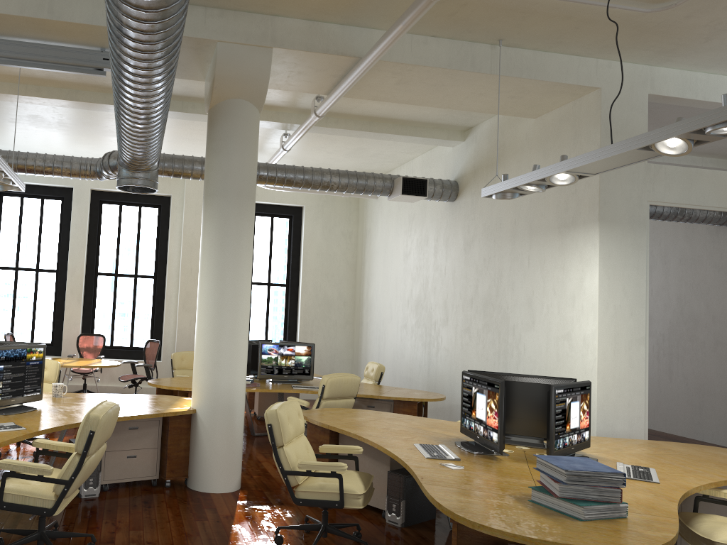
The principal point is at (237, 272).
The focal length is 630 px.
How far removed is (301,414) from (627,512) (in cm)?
224

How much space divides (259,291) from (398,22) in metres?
16.2

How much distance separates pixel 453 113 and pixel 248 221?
3.88 m

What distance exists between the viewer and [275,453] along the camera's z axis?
4.41 meters

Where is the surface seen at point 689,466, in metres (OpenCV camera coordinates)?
(3.24, 1.39, 4.51)

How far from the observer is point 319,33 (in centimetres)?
591

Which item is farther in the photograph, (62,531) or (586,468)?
(62,531)

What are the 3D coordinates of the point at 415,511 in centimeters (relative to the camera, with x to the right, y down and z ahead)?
(147, 198, 521)

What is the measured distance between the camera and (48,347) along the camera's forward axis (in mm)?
12177

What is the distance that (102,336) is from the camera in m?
11.4

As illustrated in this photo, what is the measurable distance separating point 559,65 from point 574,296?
93.1 inches

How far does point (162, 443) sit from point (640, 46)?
19.6ft

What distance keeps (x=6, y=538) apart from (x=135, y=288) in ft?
27.5

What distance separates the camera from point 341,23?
5939mm

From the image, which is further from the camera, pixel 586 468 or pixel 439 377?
pixel 439 377

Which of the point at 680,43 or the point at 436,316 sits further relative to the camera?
the point at 436,316

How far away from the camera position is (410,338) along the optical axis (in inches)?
408

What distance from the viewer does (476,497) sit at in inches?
133

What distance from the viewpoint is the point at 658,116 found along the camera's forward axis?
7977 millimetres

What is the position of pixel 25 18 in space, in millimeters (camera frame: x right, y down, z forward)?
(-1857, -2225, 5519)

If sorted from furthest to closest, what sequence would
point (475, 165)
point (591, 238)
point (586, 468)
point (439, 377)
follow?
point (439, 377) > point (475, 165) > point (591, 238) > point (586, 468)

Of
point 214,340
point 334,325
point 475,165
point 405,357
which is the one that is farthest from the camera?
point 334,325

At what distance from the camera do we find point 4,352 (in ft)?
17.1
